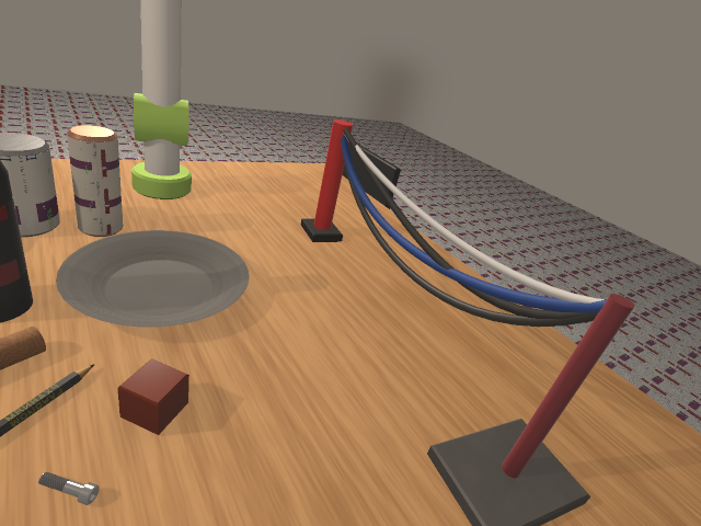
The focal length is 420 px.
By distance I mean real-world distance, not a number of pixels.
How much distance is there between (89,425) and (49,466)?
3.7cm

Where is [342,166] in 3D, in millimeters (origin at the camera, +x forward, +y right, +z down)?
(636, -13, -148)

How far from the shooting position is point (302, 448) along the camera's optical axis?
0.35 meters

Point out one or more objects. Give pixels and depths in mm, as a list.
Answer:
- can (95, 180): 512 mm
- bolt (70, 488): 277 mm
- block (153, 396): 320 mm
- plate (152, 278): 496 mm

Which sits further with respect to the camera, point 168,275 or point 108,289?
point 168,275

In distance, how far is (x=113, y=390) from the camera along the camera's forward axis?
1.178 ft

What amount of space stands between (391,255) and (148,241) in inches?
12.36

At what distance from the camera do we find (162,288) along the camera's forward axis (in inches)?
19.06

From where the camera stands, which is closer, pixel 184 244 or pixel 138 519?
pixel 138 519

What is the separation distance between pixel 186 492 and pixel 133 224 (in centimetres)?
42.1

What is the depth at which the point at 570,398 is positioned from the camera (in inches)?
12.03

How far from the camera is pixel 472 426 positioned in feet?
1.35

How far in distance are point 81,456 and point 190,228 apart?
37.5 cm

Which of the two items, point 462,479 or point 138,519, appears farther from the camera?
point 462,479

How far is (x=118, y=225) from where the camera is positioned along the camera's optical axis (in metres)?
0.56

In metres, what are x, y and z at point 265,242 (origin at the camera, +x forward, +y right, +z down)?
(0.637, -0.130, -0.031)

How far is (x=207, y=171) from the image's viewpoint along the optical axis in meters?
0.83

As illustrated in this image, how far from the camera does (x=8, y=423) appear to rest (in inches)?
12.05
